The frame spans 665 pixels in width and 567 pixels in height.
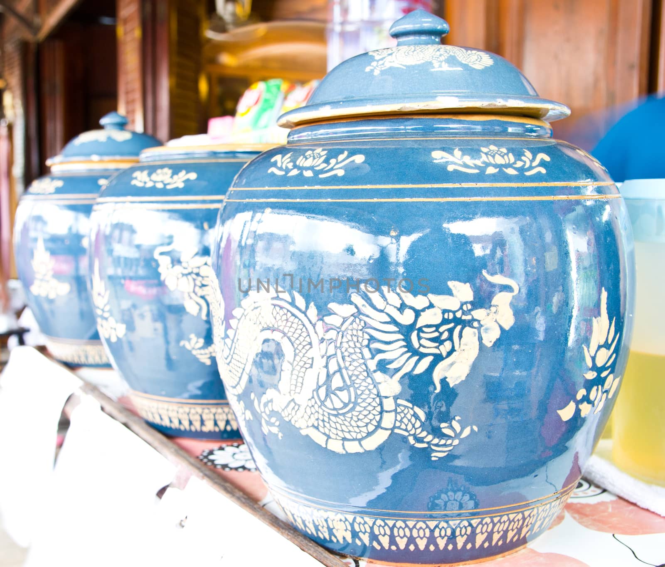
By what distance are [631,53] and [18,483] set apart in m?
1.54

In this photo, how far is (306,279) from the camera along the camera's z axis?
61cm

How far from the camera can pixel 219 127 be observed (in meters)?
1.20

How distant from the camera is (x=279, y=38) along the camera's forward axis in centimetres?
388

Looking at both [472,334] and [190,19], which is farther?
[190,19]

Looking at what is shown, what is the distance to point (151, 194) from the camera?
38.1 inches

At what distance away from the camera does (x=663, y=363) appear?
787 mm

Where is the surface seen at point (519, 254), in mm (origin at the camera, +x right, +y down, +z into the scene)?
(163, -26, 577)

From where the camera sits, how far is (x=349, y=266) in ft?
1.92

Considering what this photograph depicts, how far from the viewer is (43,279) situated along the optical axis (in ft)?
4.51

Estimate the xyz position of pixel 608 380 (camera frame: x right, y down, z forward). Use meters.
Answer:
(0.28, 0.10, 0.66)

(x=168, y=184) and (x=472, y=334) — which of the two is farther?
(x=168, y=184)

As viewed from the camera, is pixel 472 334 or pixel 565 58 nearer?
pixel 472 334

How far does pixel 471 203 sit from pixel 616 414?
46 centimetres

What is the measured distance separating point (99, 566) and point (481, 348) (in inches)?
29.3

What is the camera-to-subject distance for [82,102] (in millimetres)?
6824

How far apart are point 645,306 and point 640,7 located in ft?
2.71

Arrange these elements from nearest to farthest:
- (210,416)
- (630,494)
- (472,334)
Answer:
(472,334), (630,494), (210,416)

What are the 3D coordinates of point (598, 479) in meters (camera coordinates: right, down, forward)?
(0.36, 0.26, 0.89)

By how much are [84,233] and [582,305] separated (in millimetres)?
1022

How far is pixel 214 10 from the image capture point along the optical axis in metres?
4.04

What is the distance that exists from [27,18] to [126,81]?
3.24 meters

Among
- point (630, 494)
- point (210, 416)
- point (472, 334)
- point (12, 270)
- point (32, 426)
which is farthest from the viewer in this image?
point (12, 270)
